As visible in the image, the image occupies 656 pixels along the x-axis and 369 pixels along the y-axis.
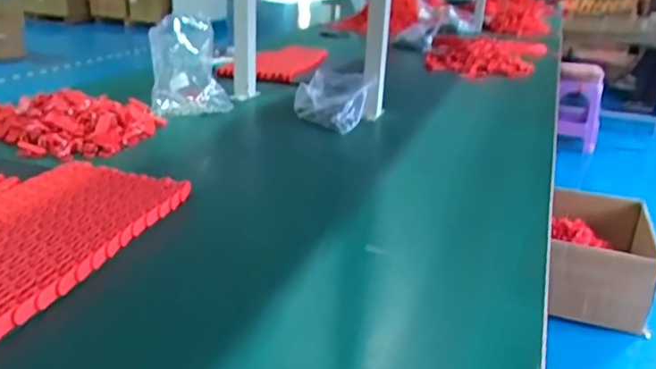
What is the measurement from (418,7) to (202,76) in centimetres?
149.6

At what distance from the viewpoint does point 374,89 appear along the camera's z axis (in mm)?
1293

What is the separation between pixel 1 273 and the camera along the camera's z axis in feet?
2.118

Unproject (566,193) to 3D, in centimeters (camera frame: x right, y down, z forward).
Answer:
(86.0, 3.2, 211.7)

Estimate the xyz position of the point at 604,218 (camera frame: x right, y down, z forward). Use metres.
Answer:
(1.061, 0.130, 2.249)

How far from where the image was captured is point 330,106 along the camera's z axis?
49.94 inches

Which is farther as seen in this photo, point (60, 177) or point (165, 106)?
point (165, 106)

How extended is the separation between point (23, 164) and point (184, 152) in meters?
0.394

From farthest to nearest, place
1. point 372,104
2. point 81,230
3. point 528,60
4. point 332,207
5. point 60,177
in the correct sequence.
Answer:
point 528,60 > point 332,207 > point 372,104 > point 60,177 > point 81,230

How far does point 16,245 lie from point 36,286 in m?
0.106

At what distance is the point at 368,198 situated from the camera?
152.4cm

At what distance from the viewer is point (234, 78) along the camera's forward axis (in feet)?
5.085

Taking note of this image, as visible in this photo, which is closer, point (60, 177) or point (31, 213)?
point (31, 213)

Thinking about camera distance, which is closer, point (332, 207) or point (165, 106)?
point (165, 106)

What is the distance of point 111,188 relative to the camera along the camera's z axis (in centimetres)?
87.3

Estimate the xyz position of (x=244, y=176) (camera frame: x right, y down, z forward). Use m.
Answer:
(-0.202, -0.019, 1.408)

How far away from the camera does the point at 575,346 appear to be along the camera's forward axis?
1803 millimetres

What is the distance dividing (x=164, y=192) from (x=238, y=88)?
73.5cm

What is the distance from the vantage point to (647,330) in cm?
188.2

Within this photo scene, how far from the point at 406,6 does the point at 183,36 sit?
1.406m

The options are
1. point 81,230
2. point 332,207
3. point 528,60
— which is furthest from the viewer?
point 528,60

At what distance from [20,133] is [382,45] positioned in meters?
0.785

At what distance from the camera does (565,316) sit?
187.5 cm
